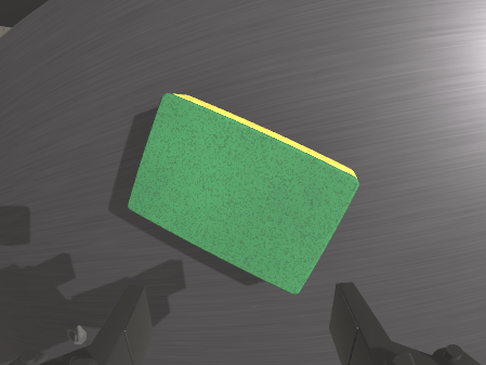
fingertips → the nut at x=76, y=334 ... 216 millimeters
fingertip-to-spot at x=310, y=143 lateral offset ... right 37 millimeters
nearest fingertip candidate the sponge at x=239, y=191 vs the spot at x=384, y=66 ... the sponge at x=239, y=191
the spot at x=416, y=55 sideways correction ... right 92 millimeters
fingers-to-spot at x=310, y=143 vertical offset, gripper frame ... up 42 millimeters
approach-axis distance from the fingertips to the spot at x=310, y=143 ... 84 millimeters
